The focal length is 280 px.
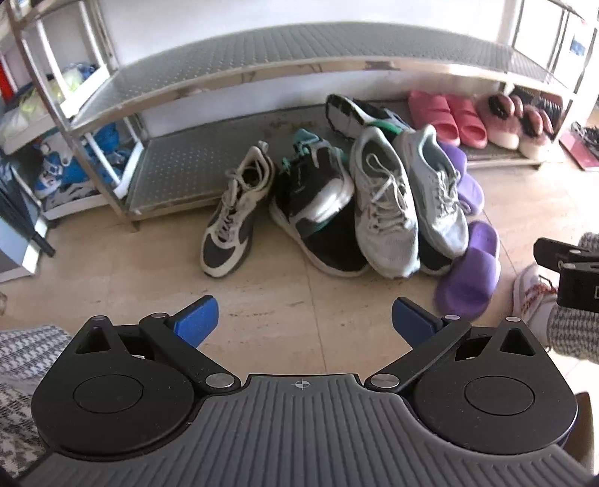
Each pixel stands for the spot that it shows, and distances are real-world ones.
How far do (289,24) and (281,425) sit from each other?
2.359ft

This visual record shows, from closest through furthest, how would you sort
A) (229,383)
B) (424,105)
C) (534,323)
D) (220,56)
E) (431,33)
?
(229,383) → (534,323) → (220,56) → (431,33) → (424,105)

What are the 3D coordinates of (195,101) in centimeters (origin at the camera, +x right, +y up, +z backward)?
(-30.0, 37.0, -66.1)

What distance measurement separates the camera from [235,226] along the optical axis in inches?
19.28

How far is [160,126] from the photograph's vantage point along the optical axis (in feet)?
2.272

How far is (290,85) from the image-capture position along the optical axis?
684 mm

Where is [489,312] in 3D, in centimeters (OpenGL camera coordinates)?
(35.6, -14.5, -43.9)

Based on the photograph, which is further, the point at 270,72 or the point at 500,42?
the point at 500,42

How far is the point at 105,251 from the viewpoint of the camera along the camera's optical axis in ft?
1.857

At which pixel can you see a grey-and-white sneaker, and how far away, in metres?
[233, 221], 0.488 metres

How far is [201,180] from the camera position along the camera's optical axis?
596mm

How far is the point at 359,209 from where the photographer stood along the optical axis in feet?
1.407

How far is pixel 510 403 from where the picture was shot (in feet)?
0.142

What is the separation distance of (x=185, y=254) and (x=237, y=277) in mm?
134

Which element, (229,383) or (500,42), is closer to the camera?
(229,383)

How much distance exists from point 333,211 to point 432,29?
2.026ft

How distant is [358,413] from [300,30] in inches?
25.54

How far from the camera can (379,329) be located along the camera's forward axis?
1.464ft
